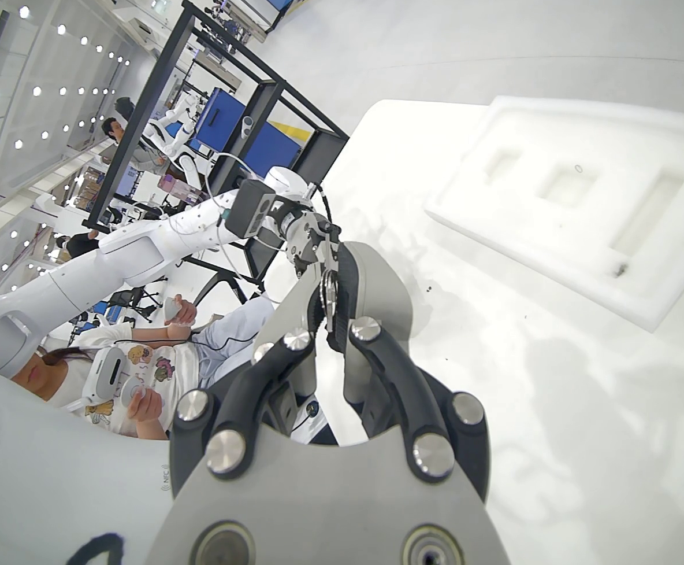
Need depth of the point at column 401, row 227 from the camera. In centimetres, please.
Approx. 51.3 cm.
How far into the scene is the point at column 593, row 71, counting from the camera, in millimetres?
Approx. 878 mm.
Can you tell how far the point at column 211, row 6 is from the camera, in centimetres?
Approx. 468.0 cm.
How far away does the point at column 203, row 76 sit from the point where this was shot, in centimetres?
Approx. 444.9 cm.
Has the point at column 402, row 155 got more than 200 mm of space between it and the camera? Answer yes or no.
Yes.
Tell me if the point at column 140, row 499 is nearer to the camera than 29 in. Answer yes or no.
Yes.
